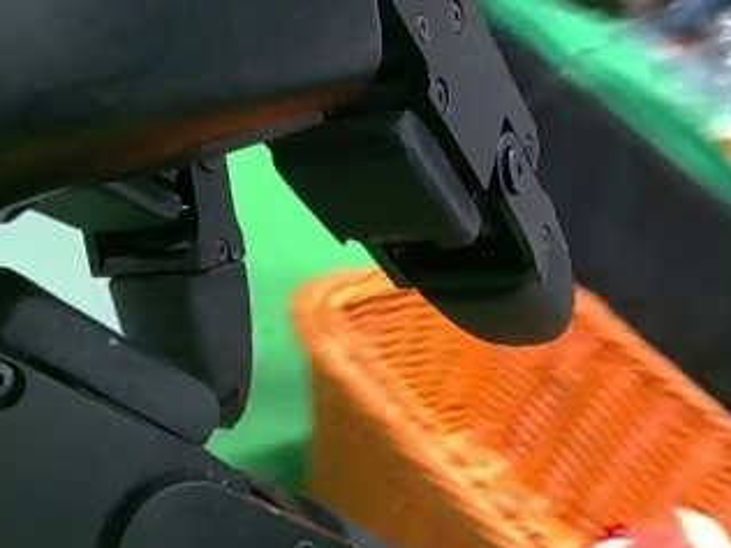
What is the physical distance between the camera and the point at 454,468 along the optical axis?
0.905 ft

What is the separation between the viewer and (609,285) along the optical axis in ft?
3.219

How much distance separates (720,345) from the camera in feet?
2.970

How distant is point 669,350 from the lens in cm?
93.8

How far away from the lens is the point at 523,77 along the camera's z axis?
104.9cm

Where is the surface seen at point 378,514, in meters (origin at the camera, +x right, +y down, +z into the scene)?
(0.004, 0.085, 0.314)

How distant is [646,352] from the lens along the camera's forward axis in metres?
0.430

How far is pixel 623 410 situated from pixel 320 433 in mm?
168

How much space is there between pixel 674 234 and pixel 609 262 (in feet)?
0.253

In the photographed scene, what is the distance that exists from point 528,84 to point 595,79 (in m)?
0.078

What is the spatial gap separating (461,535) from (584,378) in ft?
0.588

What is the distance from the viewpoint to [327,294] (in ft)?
1.068

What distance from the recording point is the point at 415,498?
291 millimetres

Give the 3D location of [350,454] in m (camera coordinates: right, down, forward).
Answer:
(-0.005, 0.063, 0.314)

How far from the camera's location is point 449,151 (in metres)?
0.144

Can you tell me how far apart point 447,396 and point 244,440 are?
0.107 meters

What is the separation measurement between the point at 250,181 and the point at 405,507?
0.328 m

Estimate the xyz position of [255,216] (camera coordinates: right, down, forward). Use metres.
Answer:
(-0.066, -0.034, 0.552)
